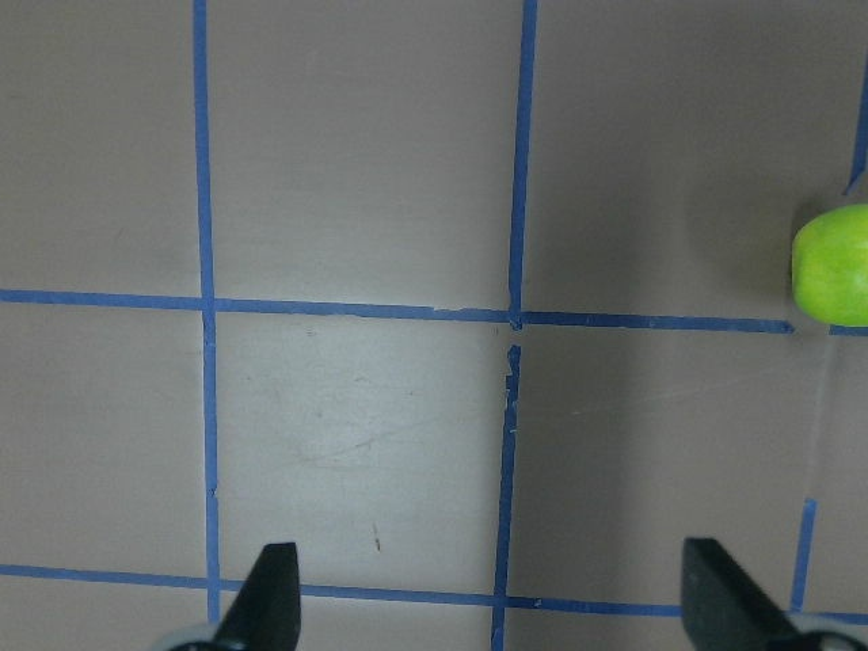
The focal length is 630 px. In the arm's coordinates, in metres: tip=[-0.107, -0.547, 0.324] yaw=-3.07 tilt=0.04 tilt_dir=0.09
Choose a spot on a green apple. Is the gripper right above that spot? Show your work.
Green apple: pixel (830, 250)
Where the gripper would land: (472, 353)
Offset right in the image ≈ 0.234 m
Offset up in the image ≈ 0.072 m
Image right, in the arm's axes = (cos(yaw), sin(yaw)) = (cos(-3.07), sin(-3.07)) = (-0.997, -0.072)
Image up, in the arm's axes = (-sin(yaw), cos(yaw)) = (0.072, -0.997)
Move = offset right · image right + offset up · image up = 0.234 · (-0.997, -0.072) + 0.072 · (0.072, -0.997) = (-0.228, -0.089) m
Goal = tip + move = (-0.107, -0.547) + (-0.228, -0.089) = (-0.335, -0.636) m
Distance to move = √((-0.228)² + (-0.089)²) = 0.245 m
Lined up (within 0.02 m)? 0.245 ≥ 0.02, so no
